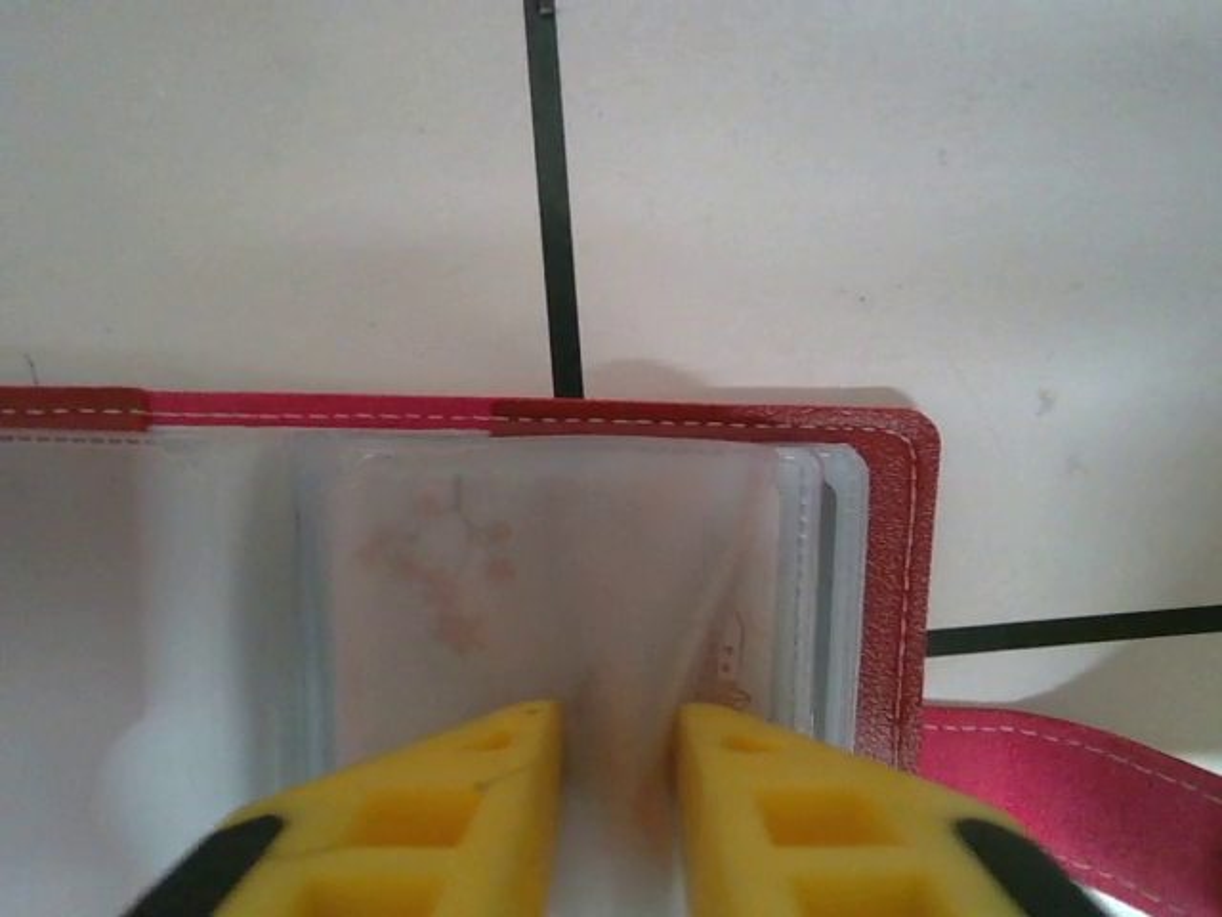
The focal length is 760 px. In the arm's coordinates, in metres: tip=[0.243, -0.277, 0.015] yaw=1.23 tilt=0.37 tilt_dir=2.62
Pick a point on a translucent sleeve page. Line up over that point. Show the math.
Translucent sleeve page: at (611, 629)
Going straight down, the gripper lands at: (618, 738)
Offset right in the picture ≈ -0.001 m
Offset up in the picture ≈ 0.015 m
Picture right, in the arm's axes = (cos(yaw), sin(yaw)) = (cos(1.23), sin(1.23)) = (0.334, 0.942)
Picture up, in the arm's axes = (-sin(yaw), cos(yaw)) = (-0.942, 0.334)
Move = offset right × picture right + offset up × picture up = -0.001 × (0.334, 0.942) + 0.015 × (-0.942, 0.334) = (-0.014, 0.004) m
Goal = tip + move = (0.243, -0.277) + (-0.014, 0.004) = (0.229, -0.273) m
Length of the move = √((-0.014)² + 0.004²) = 0.015 m
Lined up before moving (within 0.02 m)? 0.015 < 0.02, so yes
